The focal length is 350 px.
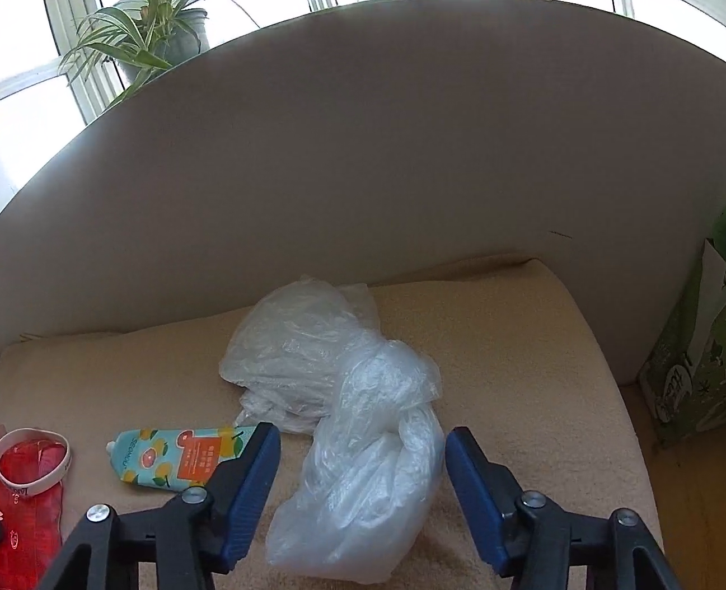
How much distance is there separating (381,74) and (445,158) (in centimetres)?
7.2

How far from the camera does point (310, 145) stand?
214 mm

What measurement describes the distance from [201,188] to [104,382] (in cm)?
17.8

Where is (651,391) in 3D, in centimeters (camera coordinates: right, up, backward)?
(41.4, -12.0, -34.9)

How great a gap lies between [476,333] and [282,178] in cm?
16.3

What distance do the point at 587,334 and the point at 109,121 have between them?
0.36 m

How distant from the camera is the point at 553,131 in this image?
0.20 metres

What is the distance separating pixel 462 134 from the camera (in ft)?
0.69

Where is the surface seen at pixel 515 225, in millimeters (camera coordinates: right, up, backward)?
(117, 56, -247)

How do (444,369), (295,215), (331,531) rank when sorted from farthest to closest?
(295,215)
(444,369)
(331,531)

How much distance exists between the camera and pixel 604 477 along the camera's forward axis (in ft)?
0.37

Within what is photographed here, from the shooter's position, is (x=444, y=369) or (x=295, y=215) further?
(x=295, y=215)

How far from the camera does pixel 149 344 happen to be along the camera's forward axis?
24.7cm

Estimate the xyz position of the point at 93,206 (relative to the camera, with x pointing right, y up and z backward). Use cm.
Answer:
(-23.2, 8.6, -22.7)

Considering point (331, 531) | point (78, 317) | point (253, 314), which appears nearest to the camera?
point (331, 531)

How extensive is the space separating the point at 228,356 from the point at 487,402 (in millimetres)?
148

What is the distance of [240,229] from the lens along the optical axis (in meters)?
0.25

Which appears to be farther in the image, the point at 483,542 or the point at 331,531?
the point at 331,531

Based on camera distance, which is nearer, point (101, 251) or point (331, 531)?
point (331, 531)

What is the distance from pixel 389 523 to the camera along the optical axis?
8.9 centimetres

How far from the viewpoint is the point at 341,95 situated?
197 mm

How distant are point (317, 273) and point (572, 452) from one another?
21.3 cm

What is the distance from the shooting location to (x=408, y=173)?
0.741 ft
